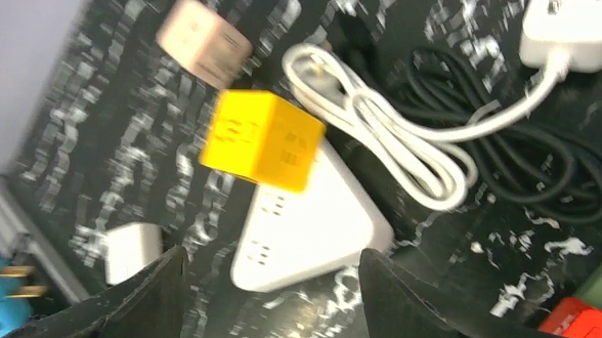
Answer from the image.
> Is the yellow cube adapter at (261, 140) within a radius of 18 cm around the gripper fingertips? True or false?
true
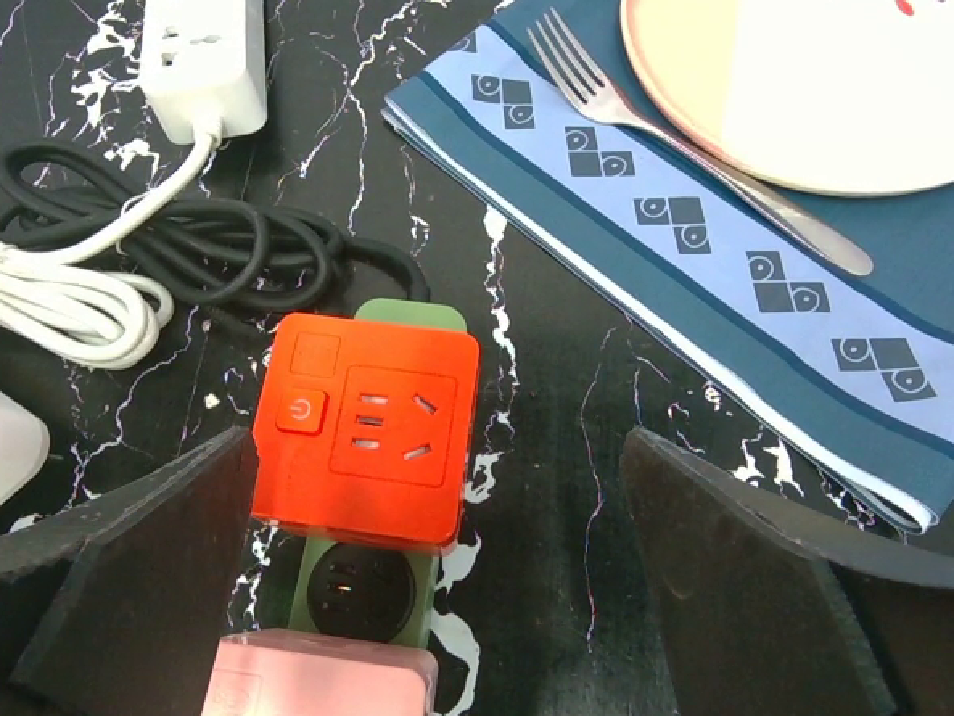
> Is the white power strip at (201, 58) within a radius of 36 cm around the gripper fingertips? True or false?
true
